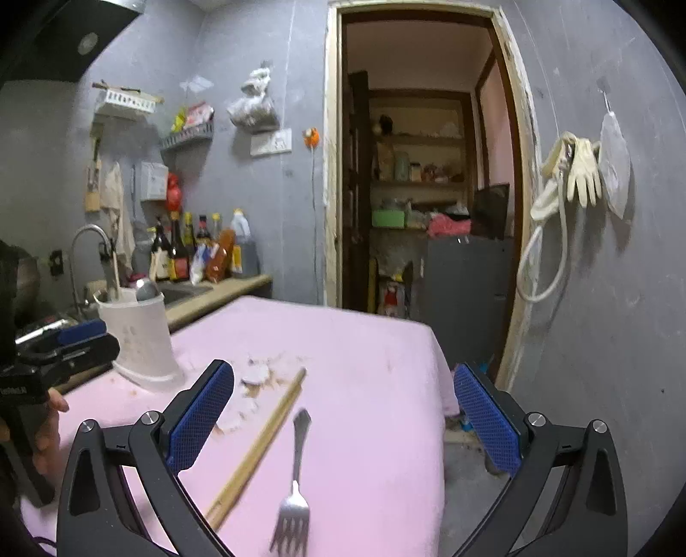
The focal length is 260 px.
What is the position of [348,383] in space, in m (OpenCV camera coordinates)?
(0.011, 0.130, 0.336)

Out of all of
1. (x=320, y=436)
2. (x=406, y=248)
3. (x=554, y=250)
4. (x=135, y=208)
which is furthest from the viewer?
(x=406, y=248)

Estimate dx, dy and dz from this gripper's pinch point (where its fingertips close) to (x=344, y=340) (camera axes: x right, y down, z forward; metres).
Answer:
(0.007, 0.060, 0.334)

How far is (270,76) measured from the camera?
2.571ft

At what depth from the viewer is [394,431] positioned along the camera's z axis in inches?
9.57

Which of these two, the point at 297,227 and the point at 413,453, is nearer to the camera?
the point at 413,453

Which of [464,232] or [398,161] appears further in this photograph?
[398,161]

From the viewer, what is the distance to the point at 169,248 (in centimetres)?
84.6

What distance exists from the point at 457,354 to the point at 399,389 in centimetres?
110.7

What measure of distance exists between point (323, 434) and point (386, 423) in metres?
0.07

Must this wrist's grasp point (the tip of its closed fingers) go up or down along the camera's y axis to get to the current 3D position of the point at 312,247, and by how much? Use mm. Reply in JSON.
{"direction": "up", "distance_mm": 172}

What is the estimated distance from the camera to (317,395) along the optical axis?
310 mm

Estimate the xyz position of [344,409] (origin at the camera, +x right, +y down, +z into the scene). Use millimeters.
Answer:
(6, 144, 285)

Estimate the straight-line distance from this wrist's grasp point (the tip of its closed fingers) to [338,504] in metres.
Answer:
0.14

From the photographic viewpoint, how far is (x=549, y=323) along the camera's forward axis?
724 millimetres

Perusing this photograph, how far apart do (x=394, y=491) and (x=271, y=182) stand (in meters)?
0.96

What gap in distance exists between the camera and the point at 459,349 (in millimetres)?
1250

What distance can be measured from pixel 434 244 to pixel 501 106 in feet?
3.34

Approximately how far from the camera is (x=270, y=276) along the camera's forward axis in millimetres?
980

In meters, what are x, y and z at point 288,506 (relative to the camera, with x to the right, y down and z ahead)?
(-0.042, 0.177, 0.154)

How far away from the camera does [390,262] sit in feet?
7.06

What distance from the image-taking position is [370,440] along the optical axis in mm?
232

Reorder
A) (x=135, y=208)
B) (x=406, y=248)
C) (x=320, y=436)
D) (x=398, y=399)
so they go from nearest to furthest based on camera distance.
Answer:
(x=320, y=436), (x=398, y=399), (x=135, y=208), (x=406, y=248)

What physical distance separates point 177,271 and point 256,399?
30.10 inches

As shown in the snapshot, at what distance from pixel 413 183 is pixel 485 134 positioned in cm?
72.2

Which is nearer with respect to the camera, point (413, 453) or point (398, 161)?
point (413, 453)

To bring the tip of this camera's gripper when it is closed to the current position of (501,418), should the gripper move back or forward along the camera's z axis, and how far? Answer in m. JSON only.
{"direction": "back", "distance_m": 0.065}
